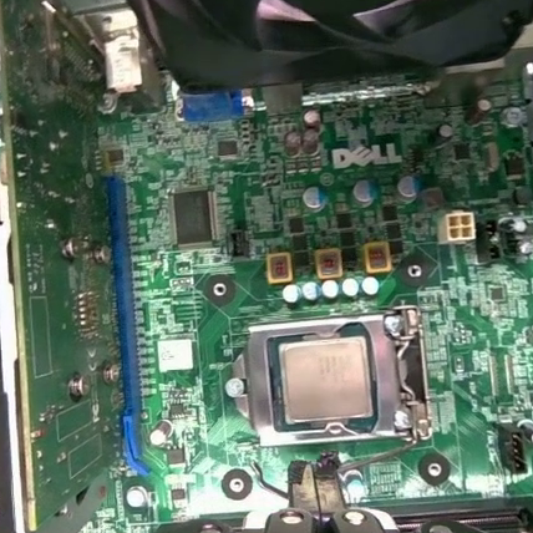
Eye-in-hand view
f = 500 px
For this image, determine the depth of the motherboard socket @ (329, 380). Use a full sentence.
In camera coordinates, the motherboard socket @ (329, 380) has a depth of 0.183 meters.
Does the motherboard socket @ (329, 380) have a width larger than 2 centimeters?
Yes.
